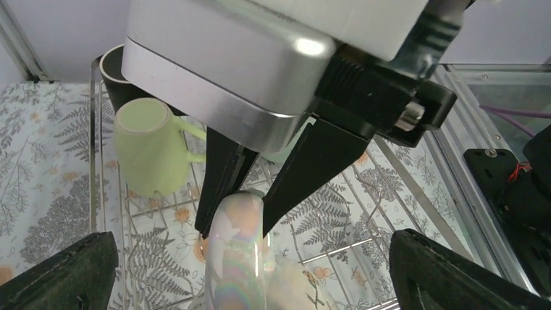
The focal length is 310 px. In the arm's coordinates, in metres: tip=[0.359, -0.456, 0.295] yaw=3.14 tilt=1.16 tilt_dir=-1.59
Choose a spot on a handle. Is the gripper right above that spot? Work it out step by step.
Handle: pixel (240, 245)
Spot straight below the gripper: (251, 248)
Offset right in the image ≈ -0.003 m
Offset up in the image ≈ 0.006 m
Image right, in the arm's axes = (cos(yaw), sin(yaw)) = (cos(3.14), sin(3.14)) = (-1.000, 0.002)
Image up, in the arm's axes = (-sin(yaw), cos(yaw)) = (-0.002, -1.000)
Move = offset right × image right + offset up × image up = -0.003 × (-1.000, 0.002) + 0.006 × (-0.002, -1.000) = (0.003, -0.006) m
New position = tip + move = (0.359, -0.456) + (0.003, -0.006) = (0.362, -0.462) m
Length of the move = √(0.003² + (-0.006)²) = 0.007 m
Lined up (within 0.02 m)? 0.007 < 0.02, so yes
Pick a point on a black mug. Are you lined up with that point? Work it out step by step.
Black mug: pixel (113, 76)
Spot straight below the gripper: (251, 248)
Offset right in the image ≈ -0.157 m
Offset up in the image ≈ 0.259 m
Image right, in the arm's axes = (cos(yaw), sin(yaw)) = (cos(3.14), sin(3.14)) = (-1.000, 0.002)
Image up, in the arm's axes = (-sin(yaw), cos(yaw)) = (-0.002, -1.000)
Move = offset right × image right + offset up × image up = -0.157 × (-1.000, 0.002) + 0.259 × (-0.002, -1.000) = (0.156, -0.259) m
New position = tip + move = (0.359, -0.456) + (0.156, -0.259) = (0.515, -0.715) m
Length of the move = √(0.156² + (-0.259)²) = 0.302 m
Lined up (within 0.02 m)? 0.302 ≥ 0.02, so no
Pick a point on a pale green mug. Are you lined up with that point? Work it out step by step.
Pale green mug: pixel (149, 145)
Spot straight below the gripper: (251, 248)
Offset right in the image ≈ -0.107 m
Offset up in the image ≈ 0.184 m
Image right, in the arm's axes = (cos(yaw), sin(yaw)) = (cos(3.14), sin(3.14)) = (-1.000, 0.002)
Image up, in the arm's axes = (-sin(yaw), cos(yaw)) = (-0.002, -1.000)
Move = offset right × image right + offset up × image up = -0.107 × (-1.000, 0.002) + 0.184 × (-0.002, -1.000) = (0.107, -0.184) m
New position = tip + move = (0.359, -0.456) + (0.107, -0.184) = (0.466, -0.640) m
Length of the move = √(0.107² + (-0.184)²) = 0.213 m
Lined up (within 0.02 m)? 0.213 ≥ 0.02, so no
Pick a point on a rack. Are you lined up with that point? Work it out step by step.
Rack: pixel (93, 150)
Spot straight below the gripper: (251, 248)
Offset right in the image ≈ -0.214 m
Offset up in the image ≈ 0.239 m
Image right, in the arm's axes = (cos(yaw), sin(yaw)) = (cos(3.14), sin(3.14)) = (-1.000, 0.002)
Image up, in the arm's axes = (-sin(yaw), cos(yaw)) = (-0.002, -1.000)
Move = offset right × image right + offset up × image up = -0.214 × (-1.000, 0.002) + 0.239 × (-0.002, -1.000) = (0.214, -0.239) m
New position = tip + move = (0.359, -0.456) + (0.214, -0.239) = (0.573, -0.695) m
Length of the move = √(0.214² + (-0.239)²) = 0.321 m
Lined up (within 0.02 m)? 0.321 ≥ 0.02, so no
